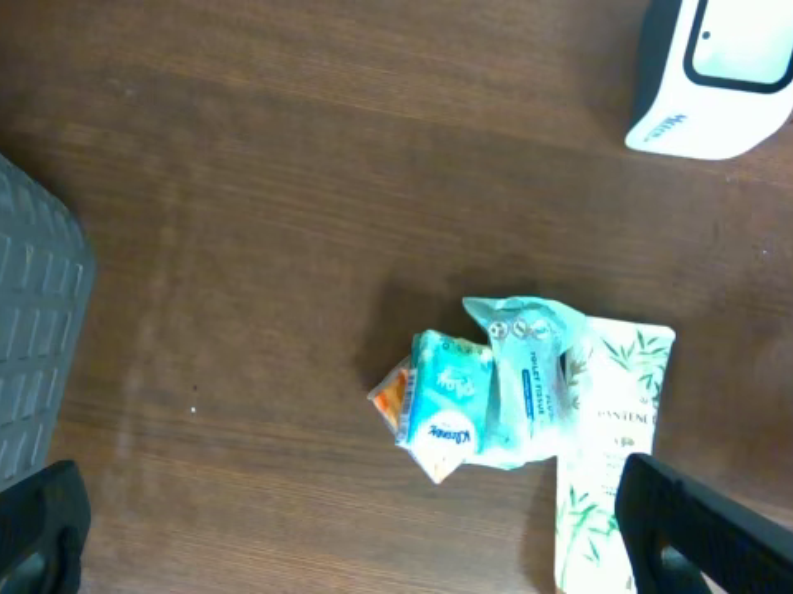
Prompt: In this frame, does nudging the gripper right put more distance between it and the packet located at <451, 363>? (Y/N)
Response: N

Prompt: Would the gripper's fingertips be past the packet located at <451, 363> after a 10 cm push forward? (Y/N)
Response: N

